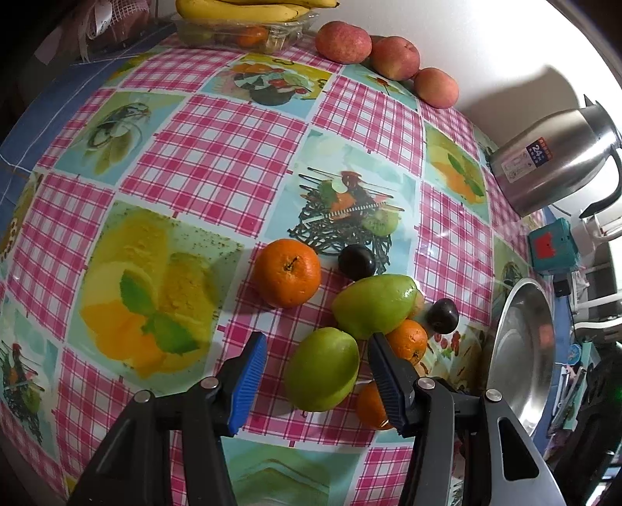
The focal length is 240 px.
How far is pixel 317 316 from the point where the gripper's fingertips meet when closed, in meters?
0.029

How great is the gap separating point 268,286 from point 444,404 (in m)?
0.100

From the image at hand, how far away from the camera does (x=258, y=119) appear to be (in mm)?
177

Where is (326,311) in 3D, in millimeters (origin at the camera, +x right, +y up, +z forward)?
(8, -25, 161)

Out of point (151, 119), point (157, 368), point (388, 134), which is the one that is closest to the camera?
point (157, 368)

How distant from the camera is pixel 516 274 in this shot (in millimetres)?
246

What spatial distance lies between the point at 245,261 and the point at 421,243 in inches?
5.89

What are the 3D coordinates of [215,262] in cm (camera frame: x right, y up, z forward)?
(-6.5, 0.7, 14.6)

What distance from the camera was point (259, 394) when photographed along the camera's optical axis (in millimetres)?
136

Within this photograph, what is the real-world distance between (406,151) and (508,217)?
0.208 meters

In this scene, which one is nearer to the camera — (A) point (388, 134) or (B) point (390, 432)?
(B) point (390, 432)

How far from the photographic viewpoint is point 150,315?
12.6cm

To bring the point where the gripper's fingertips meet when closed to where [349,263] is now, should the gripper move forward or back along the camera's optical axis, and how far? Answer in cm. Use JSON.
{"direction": "forward", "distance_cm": 2.5}

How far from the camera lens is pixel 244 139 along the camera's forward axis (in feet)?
0.558

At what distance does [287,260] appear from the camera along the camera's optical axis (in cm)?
12.7

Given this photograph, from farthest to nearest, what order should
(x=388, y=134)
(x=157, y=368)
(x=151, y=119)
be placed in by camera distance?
(x=388, y=134), (x=151, y=119), (x=157, y=368)

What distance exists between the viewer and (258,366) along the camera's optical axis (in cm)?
9.7

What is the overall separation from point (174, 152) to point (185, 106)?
0.062 meters

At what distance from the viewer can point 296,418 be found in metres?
0.139

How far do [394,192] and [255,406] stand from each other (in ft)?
0.674

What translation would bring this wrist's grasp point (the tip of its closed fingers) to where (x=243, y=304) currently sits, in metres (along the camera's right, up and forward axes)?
(-0.045, 0.016, 0.016)

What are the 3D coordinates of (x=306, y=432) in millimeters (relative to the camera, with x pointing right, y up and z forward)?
(-6, -108, 138)

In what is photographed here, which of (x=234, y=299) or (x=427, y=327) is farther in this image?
(x=427, y=327)

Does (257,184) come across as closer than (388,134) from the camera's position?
Yes

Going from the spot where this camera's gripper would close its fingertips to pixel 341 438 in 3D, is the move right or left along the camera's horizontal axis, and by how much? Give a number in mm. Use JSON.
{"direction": "right", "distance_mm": 19}

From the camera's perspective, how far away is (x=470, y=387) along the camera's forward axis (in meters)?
0.185

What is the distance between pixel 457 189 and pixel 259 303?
0.249m
